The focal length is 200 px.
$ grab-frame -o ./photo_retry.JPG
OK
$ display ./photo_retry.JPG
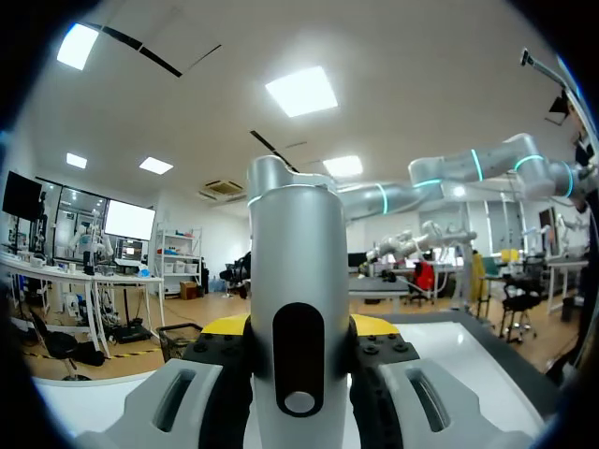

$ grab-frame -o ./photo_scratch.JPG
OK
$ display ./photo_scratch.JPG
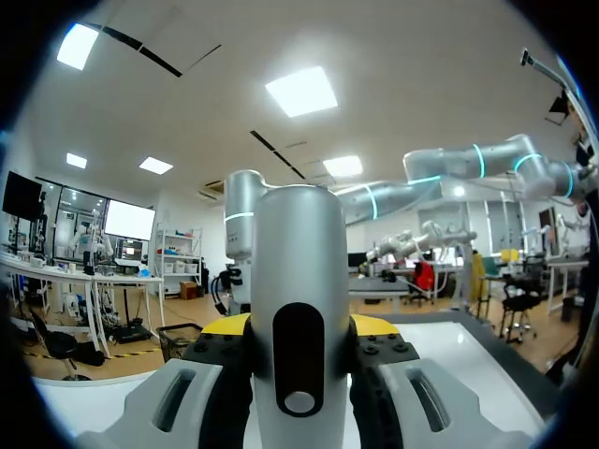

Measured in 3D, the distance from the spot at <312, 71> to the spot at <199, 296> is 478 cm.
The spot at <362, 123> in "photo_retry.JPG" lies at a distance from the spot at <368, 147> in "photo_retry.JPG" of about 58 cm.
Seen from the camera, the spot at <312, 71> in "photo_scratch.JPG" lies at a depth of 135 cm.
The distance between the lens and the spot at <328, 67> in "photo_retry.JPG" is 137 cm.
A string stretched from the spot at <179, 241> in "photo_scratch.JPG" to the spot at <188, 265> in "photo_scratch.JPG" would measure 66 cm.
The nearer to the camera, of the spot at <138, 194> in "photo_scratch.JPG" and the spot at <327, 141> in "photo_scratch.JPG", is the spot at <327, 141> in "photo_scratch.JPG".
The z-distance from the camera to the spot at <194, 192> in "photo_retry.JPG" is 430 cm.
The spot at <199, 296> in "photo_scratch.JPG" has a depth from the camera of 408 cm.
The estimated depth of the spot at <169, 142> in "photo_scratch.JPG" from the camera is 227 cm.
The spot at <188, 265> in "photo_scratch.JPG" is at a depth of 424 cm.
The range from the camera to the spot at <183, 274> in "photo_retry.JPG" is 392 cm.
